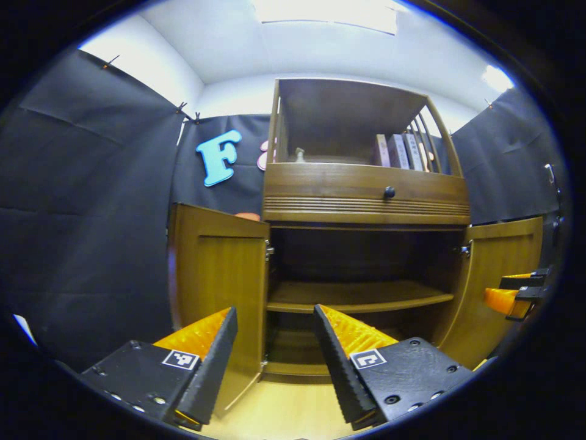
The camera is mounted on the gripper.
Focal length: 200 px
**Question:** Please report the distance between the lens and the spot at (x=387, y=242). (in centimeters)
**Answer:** 69.1

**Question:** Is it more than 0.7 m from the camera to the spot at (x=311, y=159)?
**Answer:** yes

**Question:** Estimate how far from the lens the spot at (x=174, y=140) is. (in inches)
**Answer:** 31.3

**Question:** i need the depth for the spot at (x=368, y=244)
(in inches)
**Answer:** 27.4

